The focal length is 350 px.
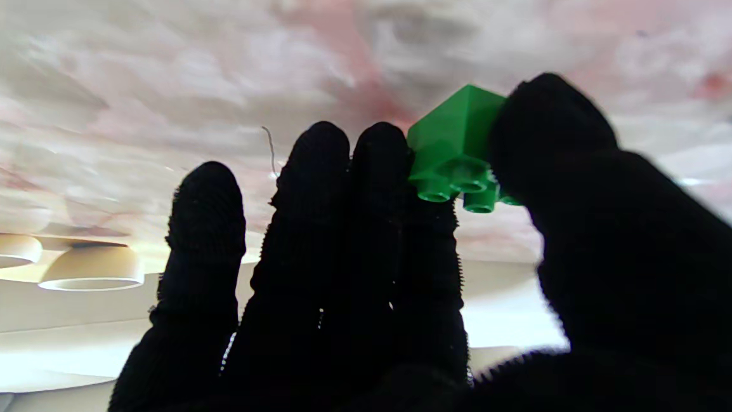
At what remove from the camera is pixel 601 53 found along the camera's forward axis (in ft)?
0.370

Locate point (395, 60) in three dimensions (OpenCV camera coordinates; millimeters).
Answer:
(10, -49, 115)

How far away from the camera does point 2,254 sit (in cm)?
39.1

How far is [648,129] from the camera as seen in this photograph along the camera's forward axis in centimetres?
15.9

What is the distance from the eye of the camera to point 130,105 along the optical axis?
0.459ft

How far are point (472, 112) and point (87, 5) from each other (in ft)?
0.370

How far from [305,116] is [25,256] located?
0.485 metres

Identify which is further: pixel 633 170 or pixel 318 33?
pixel 318 33

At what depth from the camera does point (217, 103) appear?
0.456ft

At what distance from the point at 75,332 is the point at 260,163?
14.38 inches

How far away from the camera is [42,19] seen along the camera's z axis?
9.5cm

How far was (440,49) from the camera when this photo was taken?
111 millimetres

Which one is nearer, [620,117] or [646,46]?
[646,46]

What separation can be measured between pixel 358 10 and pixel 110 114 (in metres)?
0.126

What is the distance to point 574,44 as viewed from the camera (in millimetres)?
110

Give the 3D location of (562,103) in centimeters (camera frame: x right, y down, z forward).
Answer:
(4.3, -2.3, 7.9)

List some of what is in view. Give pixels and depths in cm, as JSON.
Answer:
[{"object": "green brick", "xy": [457, 143], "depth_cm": 9.5}]

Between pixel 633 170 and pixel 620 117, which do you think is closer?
pixel 633 170
